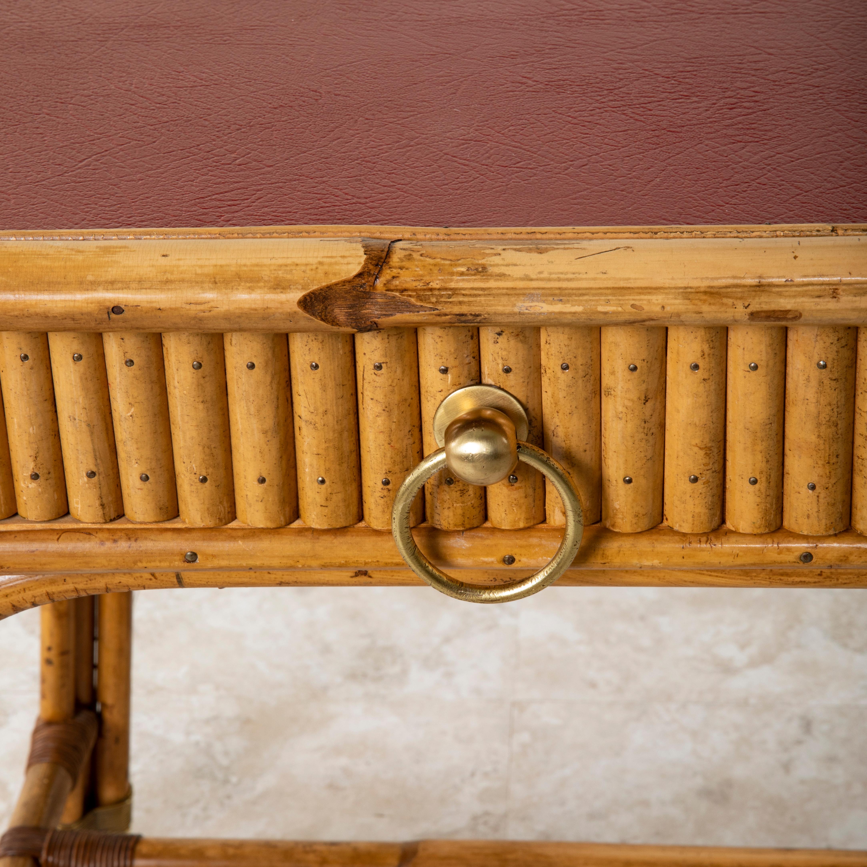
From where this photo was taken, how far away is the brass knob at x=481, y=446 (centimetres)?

Around 53.6 centimetres.

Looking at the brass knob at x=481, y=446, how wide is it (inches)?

Around 1.0 inches.

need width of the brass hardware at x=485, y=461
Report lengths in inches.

Around 2.5 inches.

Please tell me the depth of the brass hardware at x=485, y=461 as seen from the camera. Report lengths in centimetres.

Around 53.9 centimetres.

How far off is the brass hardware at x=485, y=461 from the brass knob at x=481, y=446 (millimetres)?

Around 6 millimetres.

